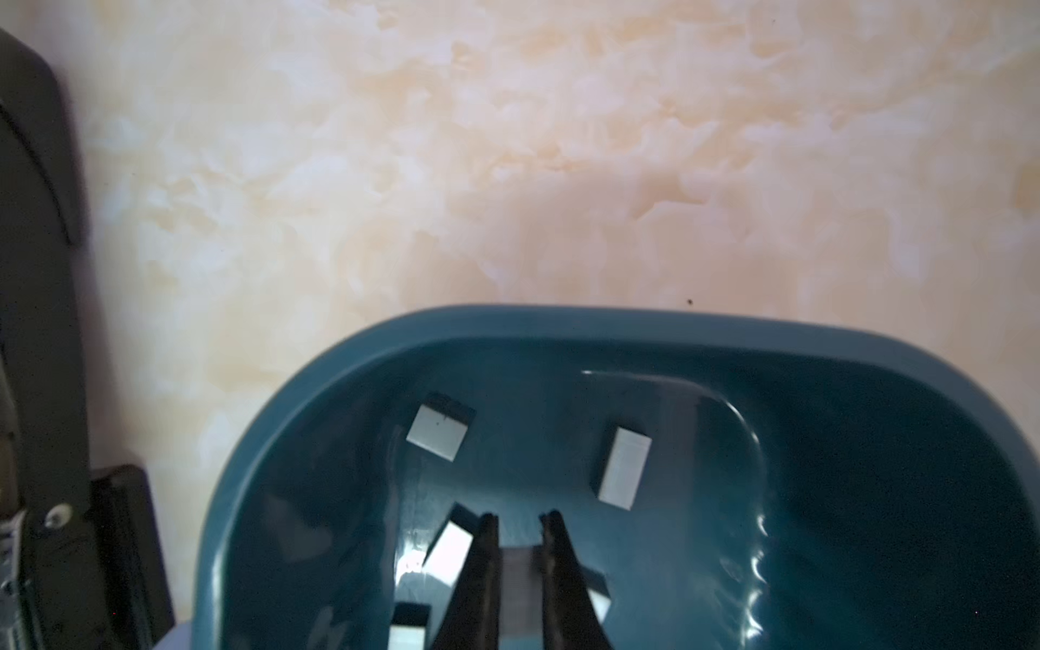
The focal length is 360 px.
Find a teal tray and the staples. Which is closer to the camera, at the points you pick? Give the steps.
Teal tray: pixel (562, 324), depth: about 6.6 cm
Staples: pixel (437, 431), depth: about 12.6 cm
Depths: 6.6 < 12.6
Closer: teal tray
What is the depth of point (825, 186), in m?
0.13
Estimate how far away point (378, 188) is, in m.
0.13
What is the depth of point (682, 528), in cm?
12.9
